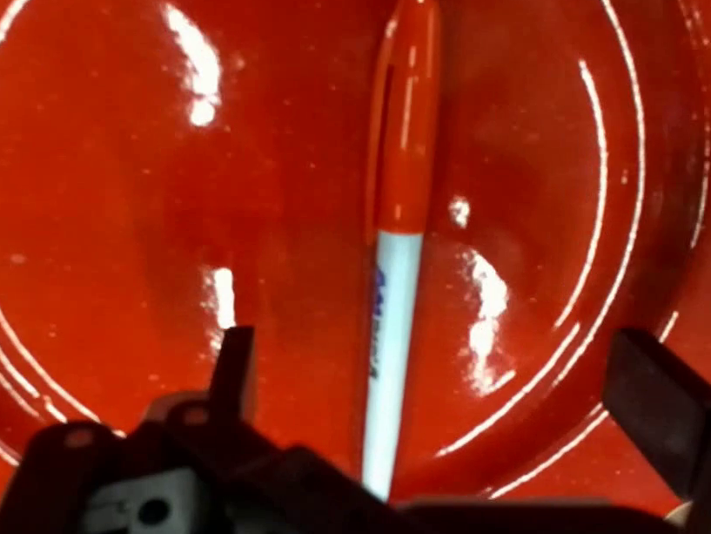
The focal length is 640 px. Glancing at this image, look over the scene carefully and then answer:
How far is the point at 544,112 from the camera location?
0.500 ft

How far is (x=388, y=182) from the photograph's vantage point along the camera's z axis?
0.147 m

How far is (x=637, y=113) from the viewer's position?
0.154 metres

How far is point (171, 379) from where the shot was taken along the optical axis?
0.171m

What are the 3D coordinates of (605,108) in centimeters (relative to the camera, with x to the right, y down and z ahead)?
(5.8, -3.7, 15.3)

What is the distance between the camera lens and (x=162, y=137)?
142 millimetres

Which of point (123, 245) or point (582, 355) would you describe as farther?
point (582, 355)

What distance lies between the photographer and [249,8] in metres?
0.133

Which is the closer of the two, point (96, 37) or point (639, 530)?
point (639, 530)

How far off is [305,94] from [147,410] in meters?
0.094

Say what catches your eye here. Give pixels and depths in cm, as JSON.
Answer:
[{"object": "glossy red plate", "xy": [278, 185], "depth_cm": 15.1}]

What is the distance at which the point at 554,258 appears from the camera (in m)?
0.169

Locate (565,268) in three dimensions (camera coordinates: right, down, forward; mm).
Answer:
(55, 1, 171)

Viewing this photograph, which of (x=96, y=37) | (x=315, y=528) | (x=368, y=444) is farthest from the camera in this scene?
(x=368, y=444)

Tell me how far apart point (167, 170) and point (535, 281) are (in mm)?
98

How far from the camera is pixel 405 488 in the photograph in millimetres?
192

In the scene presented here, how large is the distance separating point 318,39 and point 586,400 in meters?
0.121

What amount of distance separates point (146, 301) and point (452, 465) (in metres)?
0.101
